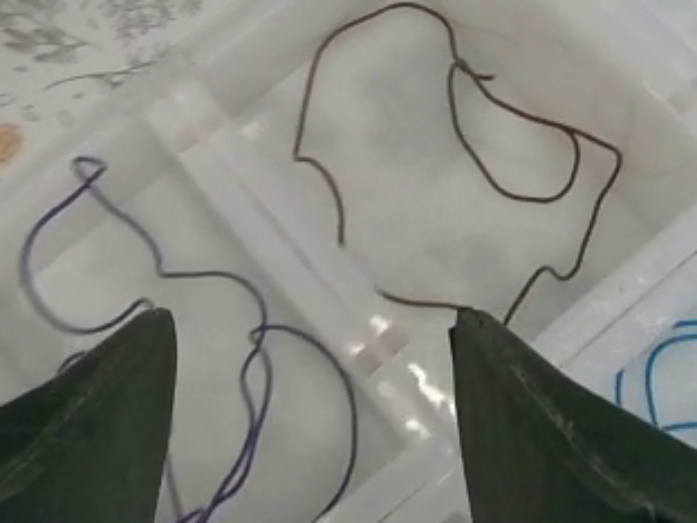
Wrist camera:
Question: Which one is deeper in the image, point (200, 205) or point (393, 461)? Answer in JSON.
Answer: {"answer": "point (200, 205)"}

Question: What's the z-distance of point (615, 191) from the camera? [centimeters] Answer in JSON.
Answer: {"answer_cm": 32.4}

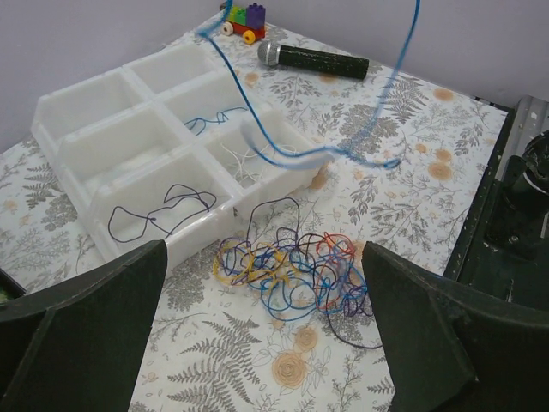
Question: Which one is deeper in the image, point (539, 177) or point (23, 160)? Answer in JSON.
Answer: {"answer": "point (23, 160)"}

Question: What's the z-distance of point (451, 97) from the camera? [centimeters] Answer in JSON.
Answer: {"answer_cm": 68.1}

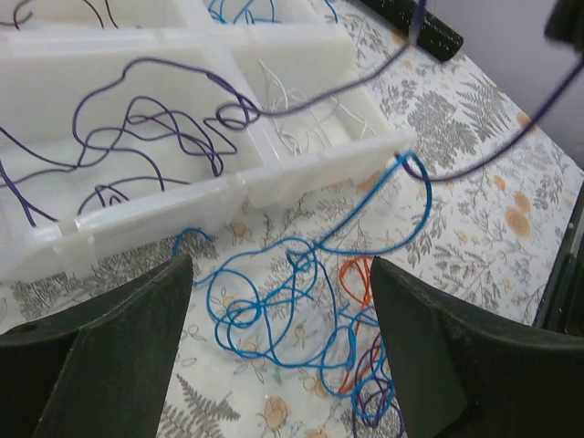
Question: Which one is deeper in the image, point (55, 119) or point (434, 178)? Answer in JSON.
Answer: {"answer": "point (434, 178)"}

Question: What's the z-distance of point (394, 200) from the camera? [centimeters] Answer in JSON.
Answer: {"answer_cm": 37.2}

